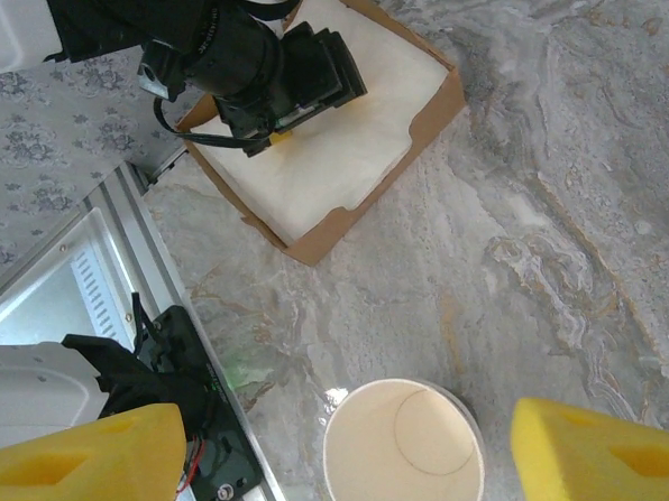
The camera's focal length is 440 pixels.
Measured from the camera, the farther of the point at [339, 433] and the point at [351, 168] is the point at [351, 168].
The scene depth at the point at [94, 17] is nineteen centimetres.
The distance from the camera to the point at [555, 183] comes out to thirty-five centimetres.
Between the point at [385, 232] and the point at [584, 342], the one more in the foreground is the point at [584, 342].
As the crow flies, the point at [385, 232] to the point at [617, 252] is eighteen centimetres.
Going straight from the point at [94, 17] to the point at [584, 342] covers thirty-six centimetres.
